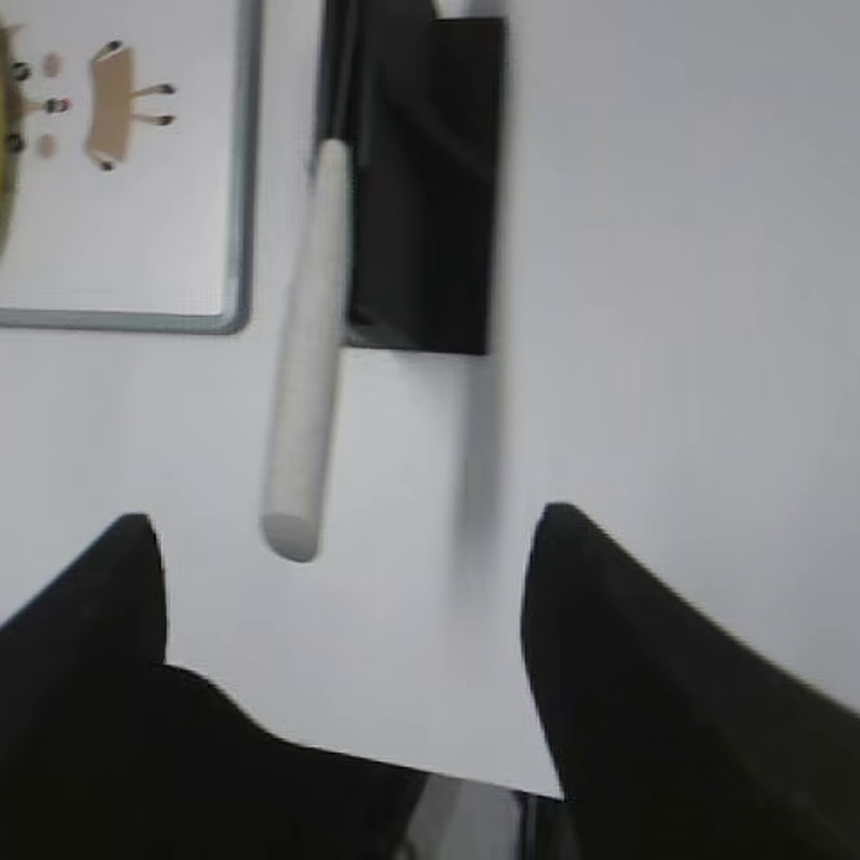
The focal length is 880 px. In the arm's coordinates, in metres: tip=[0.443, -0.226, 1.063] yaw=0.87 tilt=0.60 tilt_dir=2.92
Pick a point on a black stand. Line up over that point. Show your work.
Black stand: at (423, 199)
Where the gripper would land: (523, 512)
Error right in the image ≈ -0.035 m
Error up in the image ≈ 0.133 m
Image right, in the arm's axes = (cos(yaw), sin(yaw)) = (cos(0.87), sin(0.87)) = (0.645, 0.764)
Image up, in the arm's axes = (-sin(yaw), cos(yaw)) = (-0.764, 0.645)
Move = error right × image right + error up × image up = -0.035 × (0.645, 0.764) + 0.133 × (-0.764, 0.645) = (-0.124, 0.059) m
Goal = tip + move = (0.443, -0.226) + (-0.124, 0.059) = (0.319, -0.167) m
Length of the move = √((-0.124)² + 0.059²) = 0.137 m
Lined up before the move (within 0.02 m)? 0.137 ≥ 0.02, so no
